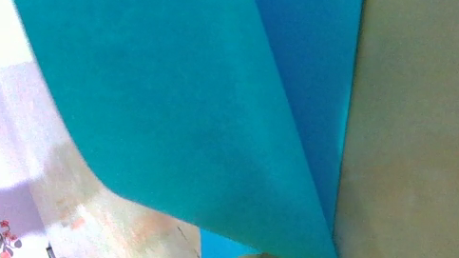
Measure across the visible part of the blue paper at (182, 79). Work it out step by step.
Real span ≈ 3.5 cm
Edges: (64, 121), (269, 49)
Span in the image = √((269 − 64)² + (121 − 49)²) = 217 px
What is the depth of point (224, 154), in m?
0.063
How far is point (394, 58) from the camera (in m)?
0.053
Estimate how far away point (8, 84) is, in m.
0.389
